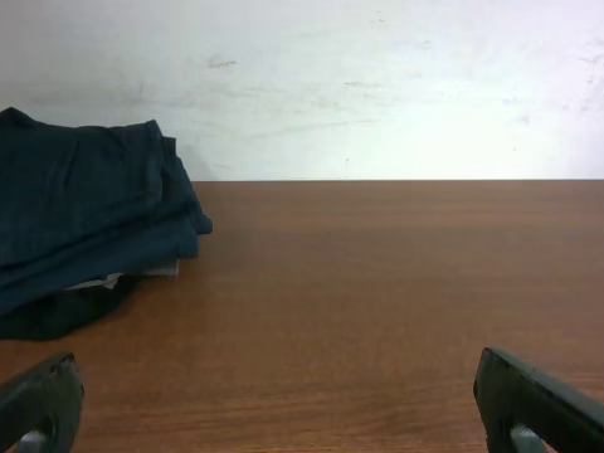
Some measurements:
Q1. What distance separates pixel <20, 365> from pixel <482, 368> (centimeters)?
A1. ~33.5 cm

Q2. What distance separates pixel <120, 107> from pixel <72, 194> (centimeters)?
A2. ~23.3 cm

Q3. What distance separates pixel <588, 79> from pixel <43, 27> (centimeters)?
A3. ~74.9 cm

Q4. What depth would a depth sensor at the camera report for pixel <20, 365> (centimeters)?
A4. ~29.9 cm

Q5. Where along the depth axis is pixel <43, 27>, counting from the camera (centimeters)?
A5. ~49.3 cm

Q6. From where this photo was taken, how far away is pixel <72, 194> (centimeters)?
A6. ~36.5 cm

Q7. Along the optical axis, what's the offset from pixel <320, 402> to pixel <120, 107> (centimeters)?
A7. ~26.1 cm

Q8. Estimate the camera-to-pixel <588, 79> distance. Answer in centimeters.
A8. ~60.8 cm

